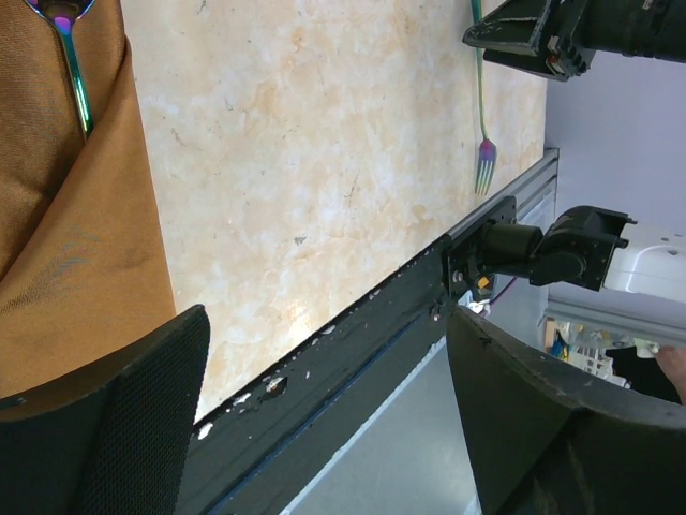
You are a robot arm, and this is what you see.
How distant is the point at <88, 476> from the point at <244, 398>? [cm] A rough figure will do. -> Looks like 25 cm.
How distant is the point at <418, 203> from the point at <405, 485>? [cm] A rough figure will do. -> Looks like 32 cm.
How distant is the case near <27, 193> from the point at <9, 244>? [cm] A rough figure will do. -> Looks like 2 cm.
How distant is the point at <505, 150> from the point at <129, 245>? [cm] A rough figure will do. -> Looks like 52 cm.
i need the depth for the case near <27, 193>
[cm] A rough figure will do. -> 18 cm.
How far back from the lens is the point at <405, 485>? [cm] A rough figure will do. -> The depth is 53 cm.
